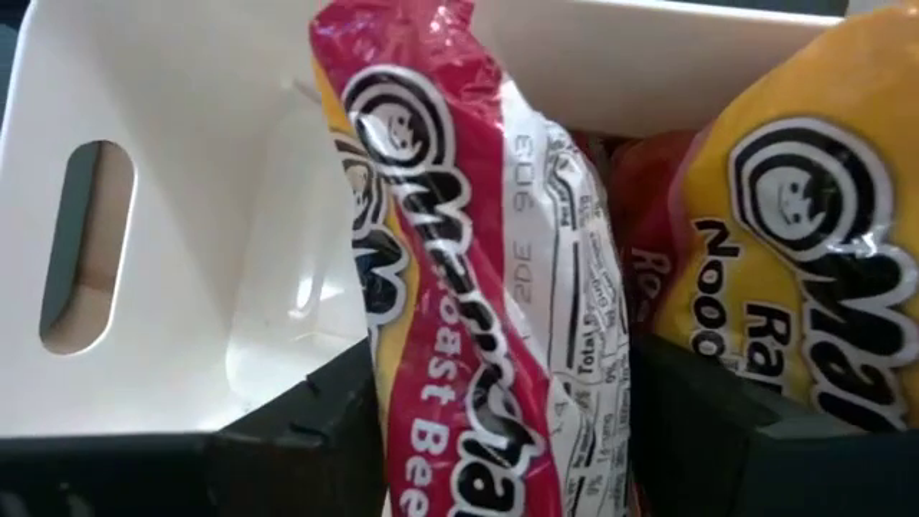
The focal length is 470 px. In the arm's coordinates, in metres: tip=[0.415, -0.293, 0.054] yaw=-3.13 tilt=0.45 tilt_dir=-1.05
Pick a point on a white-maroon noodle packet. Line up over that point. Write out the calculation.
White-maroon noodle packet: pixel (474, 287)
Spot straight below the gripper: (513, 338)
Offset right in the picture: about 0.001 m
Offset up in the picture: about 0.013 m
Picture right, in the arm's axes = (cos(yaw), sin(yaw)) = (cos(-3.13), sin(-3.13)) = (-1.000, -0.012)
Picture up, in the arm's axes = (-sin(yaw), cos(yaw)) = (0.012, -1.000)
Move = offset right * picture right + offset up * picture up = 0.001 * (-1.000, -0.012) + 0.013 * (0.012, -1.000) = (-0.001, -0.013) m
Goal = tip + move = (0.415, -0.293) + (-0.001, -0.013) = (0.414, -0.306) m
Distance to move = sqrt((-0.001)^2 + (-0.013)^2) = 0.013 m
Lined up already (within 0.02 m)? 0.013 < 0.02, so yes
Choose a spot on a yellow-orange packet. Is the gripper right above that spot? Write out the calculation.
Yellow-orange packet: pixel (804, 246)
Spot straight below the gripper: (513, 338)
Offset right in the picture: about 0.046 m
Offset up in the picture: about 0.018 m
Picture right, in the arm's axes = (cos(yaw), sin(yaw)) = (cos(-3.13), sin(-3.13)) = (-1.000, -0.012)
Picture up, in the arm's axes = (-sin(yaw), cos(yaw)) = (0.012, -1.000)
Move = offset right * picture right + offset up * picture up = 0.046 * (-1.000, -0.012) + 0.018 * (0.012, -1.000) = (-0.046, -0.019) m
Goal = tip + move = (0.415, -0.293) + (-0.046, -0.019) = (0.369, -0.312) m
Distance to move = sqrt((-0.046)^2 + (-0.019)^2) = 0.050 m
Lined up (within 0.02 m)? 0.050 >= 0.02, so no
